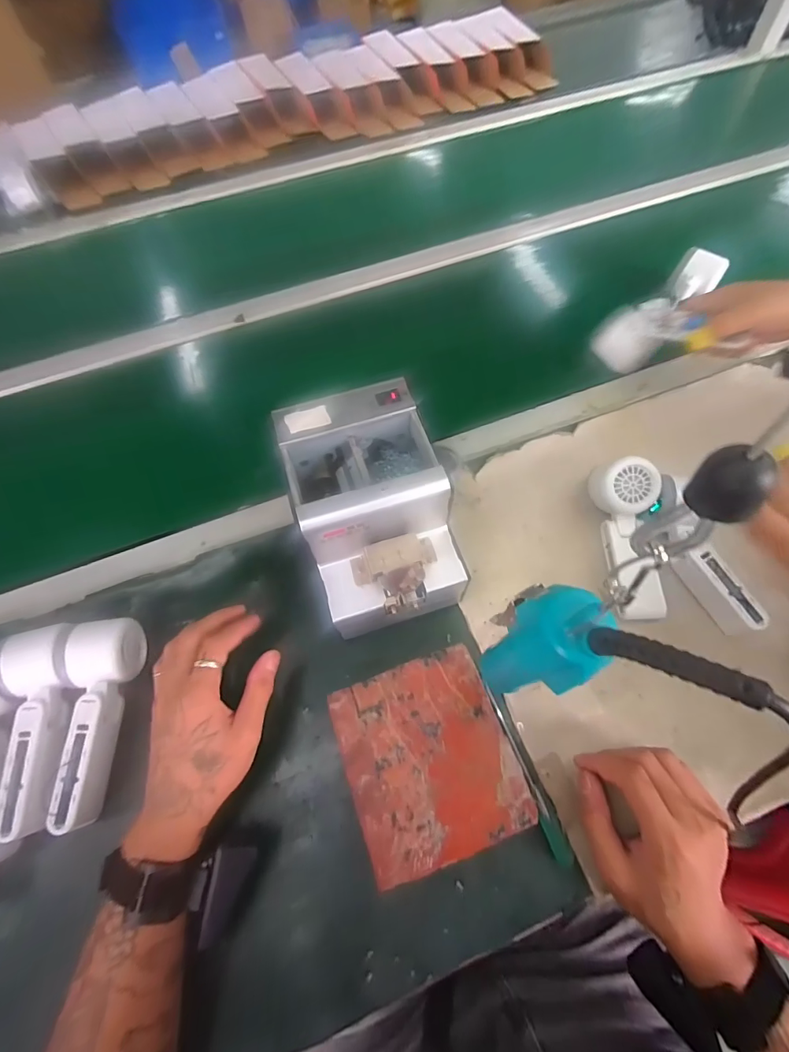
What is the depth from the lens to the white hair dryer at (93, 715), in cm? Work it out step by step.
Edges: (109, 620), (86, 826)
Physical size across the line of sight ≈ 18.2 cm
Size in the image = sqrt((109 - 86)^2 + (826 - 620)^2) = 207 px
Focal length ≈ 450 px
Depth = focal length * physical size / size in the image = 450 * 18.2 / 207 = 39.6 cm
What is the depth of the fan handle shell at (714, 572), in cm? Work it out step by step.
Edges: (673, 529), (757, 632)
Physical size across the line of sight ≈ 12.8 cm
Size in the image = sqrt((757 - 673)^2 + (632 - 529)^2) = 133 px
Depth = focal length * physical size / size in the image = 450 * 12.8 / 133 = 43.3 cm
